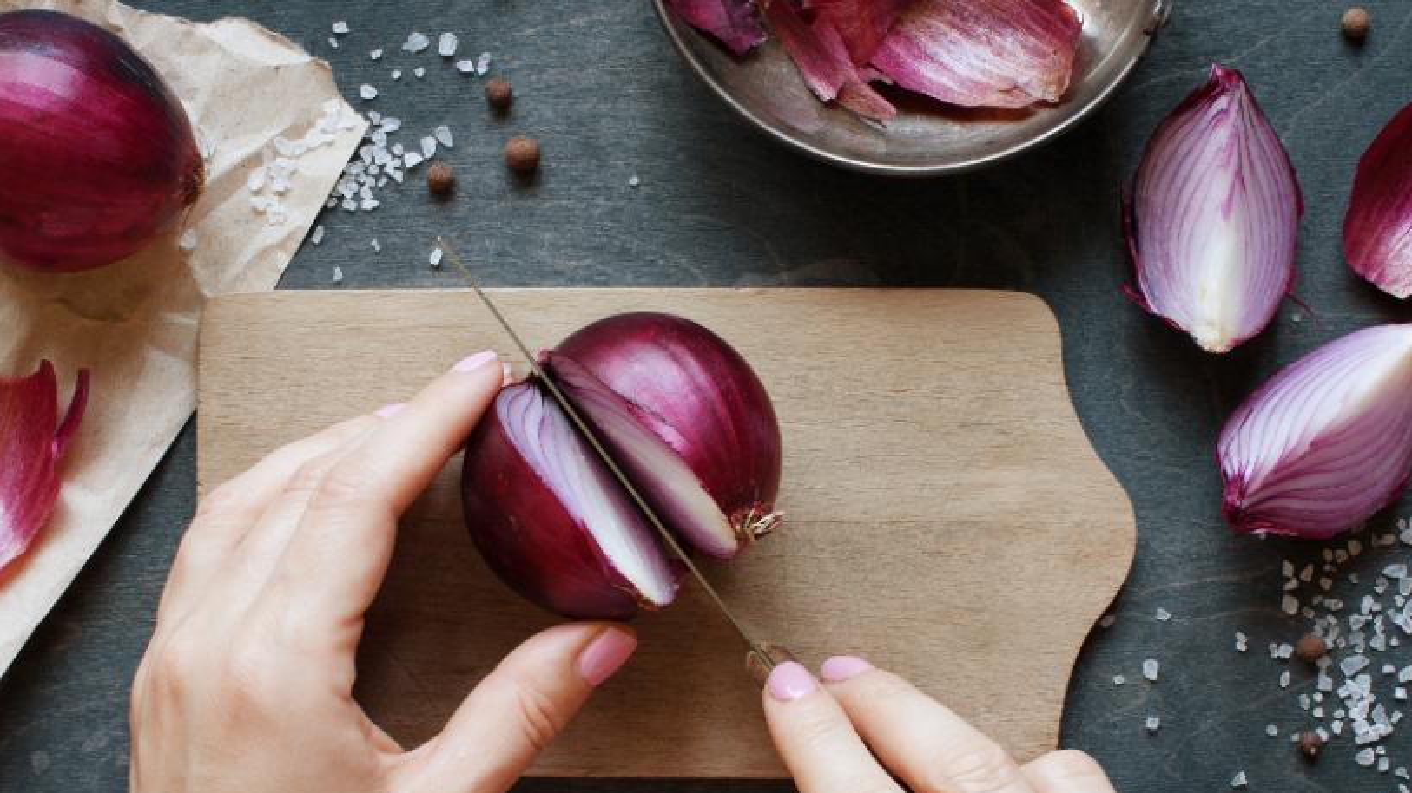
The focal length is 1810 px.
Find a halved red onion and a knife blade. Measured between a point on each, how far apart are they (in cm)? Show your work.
Halved red onion: pixel (1213, 217), depth ≈ 41.5 cm
Knife blade: pixel (681, 556), depth ≈ 38.2 cm
Difference across the image ≈ 14.5 cm
Depth difference = 41.5 - 38.2 = 3.3 cm
Straight-line distance = sqrt(difference across the image^2 + depth difference^2) = sqrt(14.5^2 + 3.3^2) = 14.9 cm
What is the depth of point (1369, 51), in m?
0.432
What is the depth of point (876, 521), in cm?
41.9
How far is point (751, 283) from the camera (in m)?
0.429
